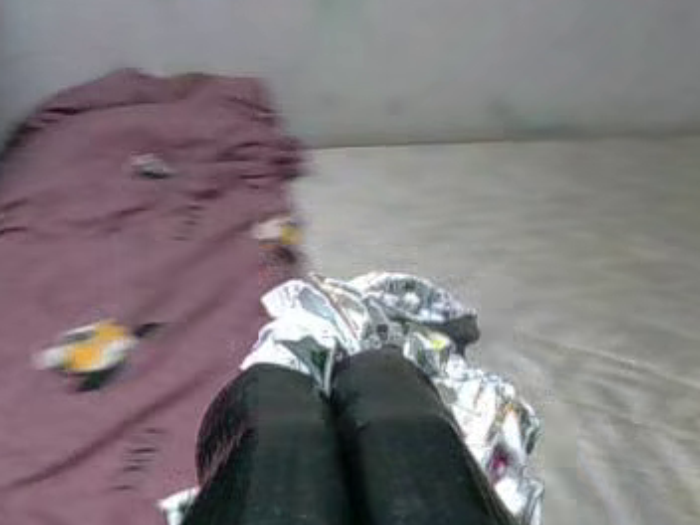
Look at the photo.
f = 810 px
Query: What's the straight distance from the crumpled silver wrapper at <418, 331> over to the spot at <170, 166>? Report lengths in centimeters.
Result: approx 106.3 cm
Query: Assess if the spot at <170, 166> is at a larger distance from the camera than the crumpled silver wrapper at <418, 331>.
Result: Yes
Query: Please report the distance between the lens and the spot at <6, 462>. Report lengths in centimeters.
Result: I'd estimate 61.5 cm.
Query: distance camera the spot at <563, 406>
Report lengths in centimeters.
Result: That's 74.7 cm.
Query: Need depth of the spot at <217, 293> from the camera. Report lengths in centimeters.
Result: Around 86.5 cm.
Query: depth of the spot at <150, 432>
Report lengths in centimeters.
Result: Close to 65.5 cm.
